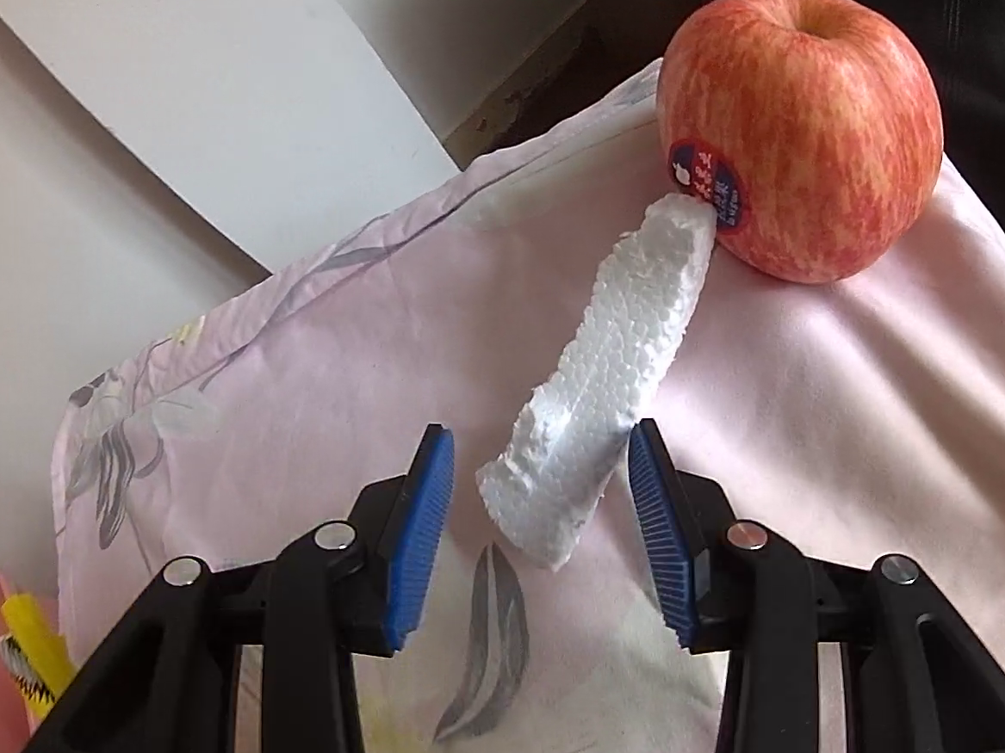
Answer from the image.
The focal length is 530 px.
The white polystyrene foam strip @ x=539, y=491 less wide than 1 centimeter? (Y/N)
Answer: N.
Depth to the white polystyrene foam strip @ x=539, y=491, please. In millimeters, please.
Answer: Approx. 128 millimeters.
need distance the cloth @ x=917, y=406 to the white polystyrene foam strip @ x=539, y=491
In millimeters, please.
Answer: Approx. 103 millimeters.
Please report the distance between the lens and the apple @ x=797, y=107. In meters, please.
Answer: Approx. 0.10 meters.
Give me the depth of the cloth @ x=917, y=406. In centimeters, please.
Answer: Approx. 11 centimeters.
